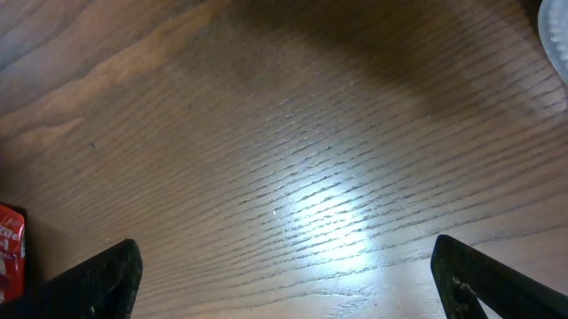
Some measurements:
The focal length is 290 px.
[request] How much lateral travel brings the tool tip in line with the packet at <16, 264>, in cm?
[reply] 21.6 centimetres left
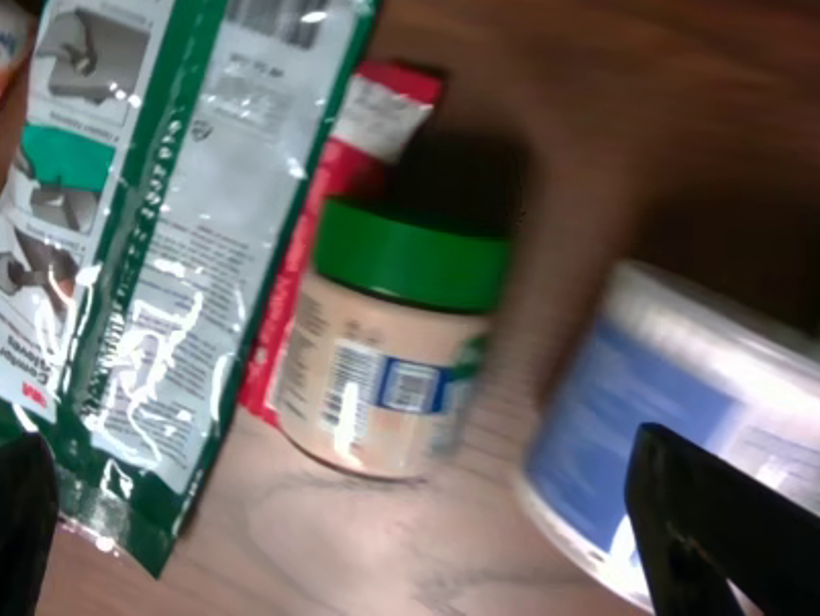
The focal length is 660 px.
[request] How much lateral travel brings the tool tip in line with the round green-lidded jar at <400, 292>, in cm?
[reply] 2.1 centimetres right
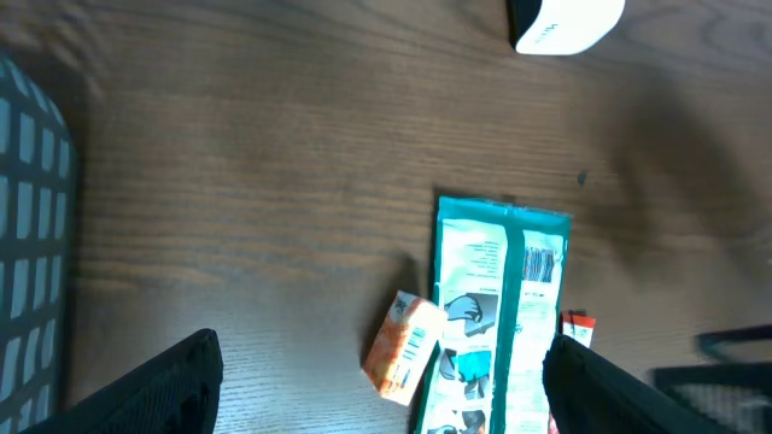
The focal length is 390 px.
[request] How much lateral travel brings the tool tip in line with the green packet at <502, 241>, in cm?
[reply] 9.9 centimetres right
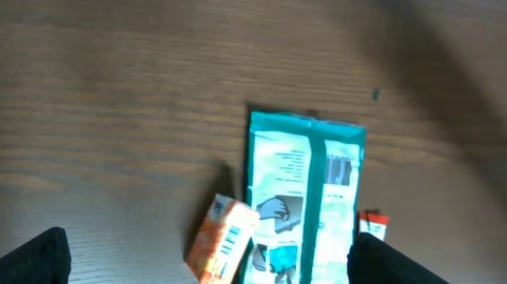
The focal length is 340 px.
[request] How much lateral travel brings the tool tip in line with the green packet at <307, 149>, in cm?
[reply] 9.3 centimetres right
